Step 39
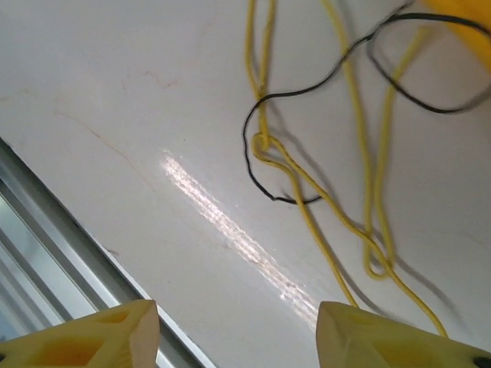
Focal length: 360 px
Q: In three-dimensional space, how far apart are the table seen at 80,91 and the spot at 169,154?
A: 0.073 m or so.
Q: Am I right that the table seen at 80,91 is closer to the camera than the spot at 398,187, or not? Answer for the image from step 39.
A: no
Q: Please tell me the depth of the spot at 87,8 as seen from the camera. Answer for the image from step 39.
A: 0.212 m or so.
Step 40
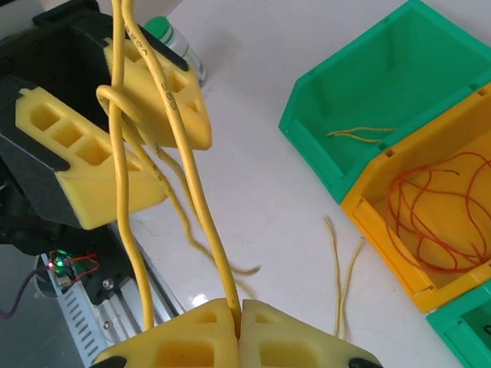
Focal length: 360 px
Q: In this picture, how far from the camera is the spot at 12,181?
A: 0.170 m.
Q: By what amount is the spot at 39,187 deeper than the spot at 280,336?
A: Estimated 0.064 m.
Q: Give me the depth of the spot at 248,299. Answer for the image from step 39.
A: Estimated at 0.194 m.
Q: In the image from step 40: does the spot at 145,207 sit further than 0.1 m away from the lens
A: yes
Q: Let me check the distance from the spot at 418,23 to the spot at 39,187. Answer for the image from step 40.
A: Straight line: 0.373 m.
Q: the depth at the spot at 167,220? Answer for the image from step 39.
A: Approximately 0.206 m.
